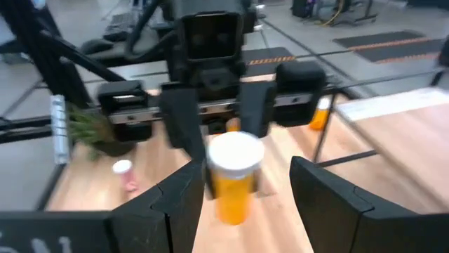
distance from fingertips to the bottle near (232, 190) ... 1.6 centimetres
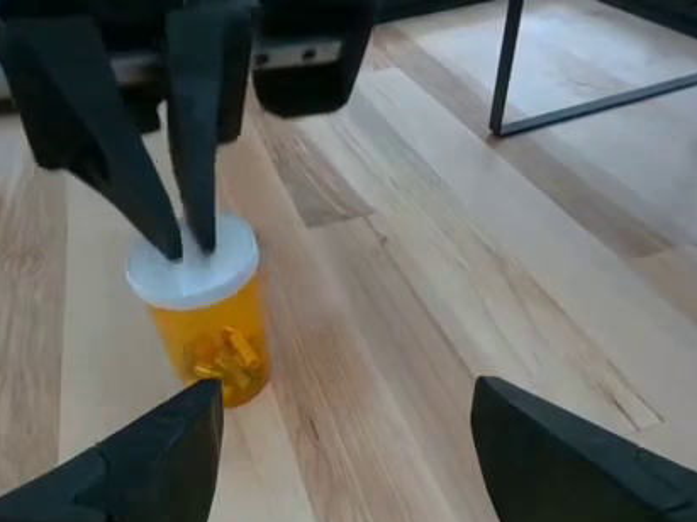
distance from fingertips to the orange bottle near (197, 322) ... 8.9 centimetres
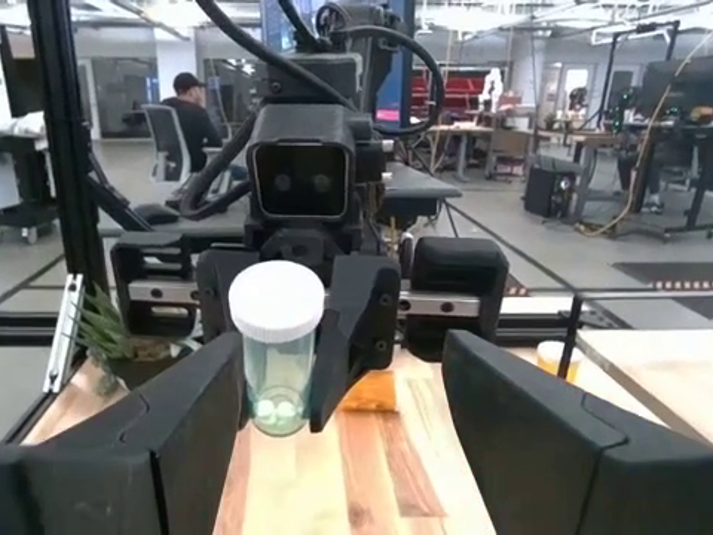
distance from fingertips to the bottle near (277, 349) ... 3.2 centimetres
